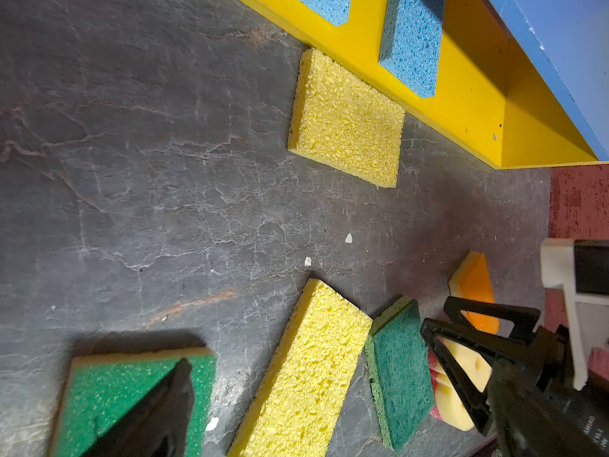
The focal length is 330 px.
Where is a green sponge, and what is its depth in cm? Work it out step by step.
Pixel: (395, 348)
Edges: (388, 307), (410, 435)
Span in pixels = sqrt((410 - 388)^2 + (435 - 307)^2) = 130 px
Actual span: about 12.2 cm
Depth = focal length * actual span / span in pixels = 330 * 12.2 / 130 = 31.0 cm
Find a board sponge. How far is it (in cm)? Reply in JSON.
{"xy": [283, 434], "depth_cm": 23.1}
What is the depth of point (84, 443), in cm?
15.2
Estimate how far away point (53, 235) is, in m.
0.161
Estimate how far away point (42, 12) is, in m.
0.159
